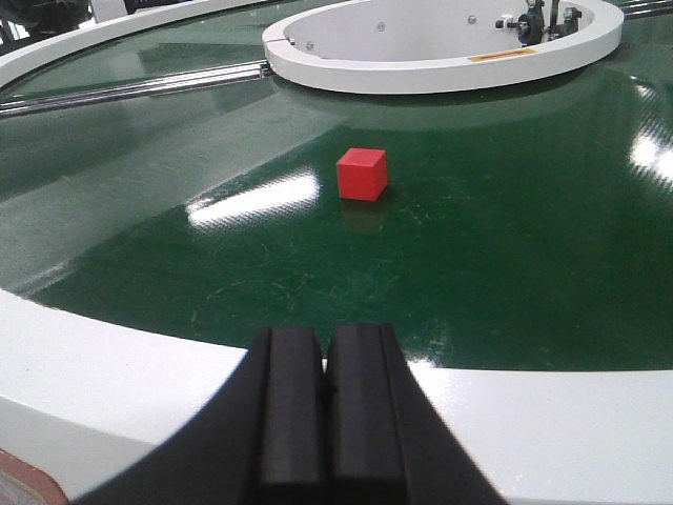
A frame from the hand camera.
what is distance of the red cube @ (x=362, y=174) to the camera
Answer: 17.8 in
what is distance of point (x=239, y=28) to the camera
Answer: 50.7 in
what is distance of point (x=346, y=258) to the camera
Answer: 15.4 in
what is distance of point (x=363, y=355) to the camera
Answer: 4.0 in
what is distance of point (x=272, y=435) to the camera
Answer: 3.2 in
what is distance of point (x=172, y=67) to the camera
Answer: 39.2 in
